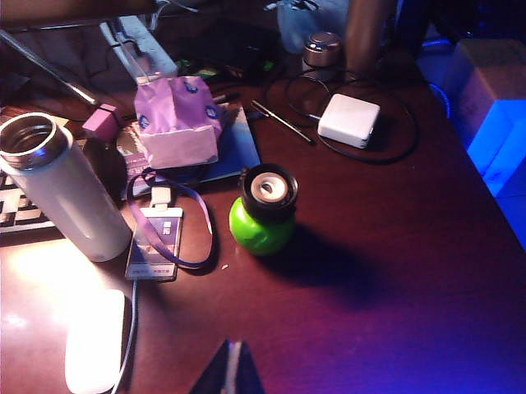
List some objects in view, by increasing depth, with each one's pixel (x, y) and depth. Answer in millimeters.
- white thermos bottle: [41, 156]; 330 mm
- white power bank: [94, 337]; 410 mm
- green bottle: [261, 220]; 415 mm
- keyboard: [17, 213]; 499 mm
- white power adapter: [347, 120]; 580 mm
- blue book: [237, 148]; 581 mm
- cardboard box: [484, 83]; 625 mm
- silver pen: [260, 107]; 637 mm

